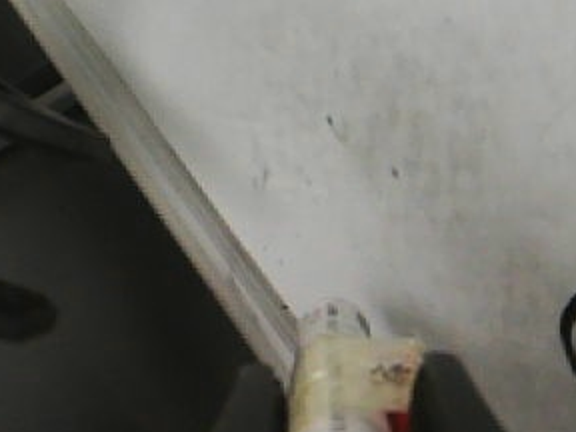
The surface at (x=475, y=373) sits 0.252 meters from the camera.
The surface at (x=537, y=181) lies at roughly 0.229 meters from the camera.
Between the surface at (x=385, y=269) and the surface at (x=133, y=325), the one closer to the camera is the surface at (x=385, y=269).
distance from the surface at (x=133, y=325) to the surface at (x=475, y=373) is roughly 1.105 meters
